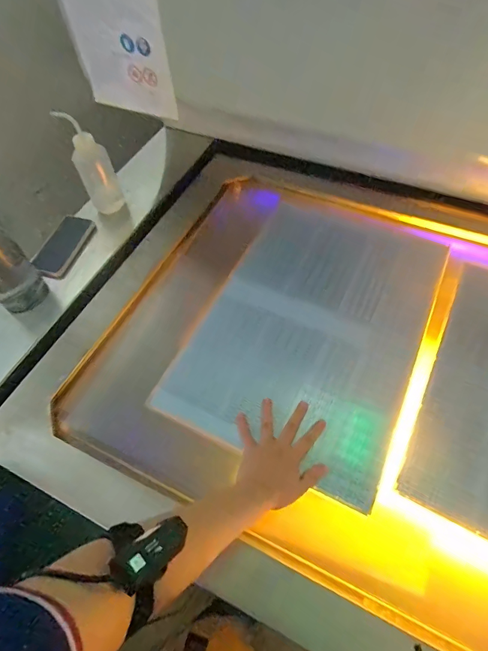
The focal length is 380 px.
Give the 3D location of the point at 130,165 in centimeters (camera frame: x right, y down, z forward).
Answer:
(-31.4, -44.4, 105.7)

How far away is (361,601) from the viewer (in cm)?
51.9

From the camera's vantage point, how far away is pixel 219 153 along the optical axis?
3.264ft

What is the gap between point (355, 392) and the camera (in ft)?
2.27

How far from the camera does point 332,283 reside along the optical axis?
0.86 metres

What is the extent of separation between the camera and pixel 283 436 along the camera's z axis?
0.62m

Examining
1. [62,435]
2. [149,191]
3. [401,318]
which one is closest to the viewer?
[62,435]

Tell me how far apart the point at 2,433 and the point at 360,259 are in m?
0.80

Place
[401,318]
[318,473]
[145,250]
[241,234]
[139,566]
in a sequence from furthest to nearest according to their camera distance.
[241,234], [145,250], [401,318], [318,473], [139,566]

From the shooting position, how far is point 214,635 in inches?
18.61

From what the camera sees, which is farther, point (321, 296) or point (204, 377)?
point (321, 296)

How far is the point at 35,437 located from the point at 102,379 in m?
0.18

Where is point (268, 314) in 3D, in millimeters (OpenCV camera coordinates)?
(52, -23, 798)

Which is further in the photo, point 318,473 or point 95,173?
point 95,173

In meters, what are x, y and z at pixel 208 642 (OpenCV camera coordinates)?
(-0.044, 0.389, 0.467)

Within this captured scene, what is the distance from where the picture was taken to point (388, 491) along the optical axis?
1.935ft

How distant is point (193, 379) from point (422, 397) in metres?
0.41

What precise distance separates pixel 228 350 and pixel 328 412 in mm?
219

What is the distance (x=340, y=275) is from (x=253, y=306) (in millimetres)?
224

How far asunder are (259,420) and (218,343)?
0.17 metres

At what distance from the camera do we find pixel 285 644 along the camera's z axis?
0.49 meters

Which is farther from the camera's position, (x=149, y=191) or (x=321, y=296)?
(x=149, y=191)

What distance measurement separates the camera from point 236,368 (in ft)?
2.39
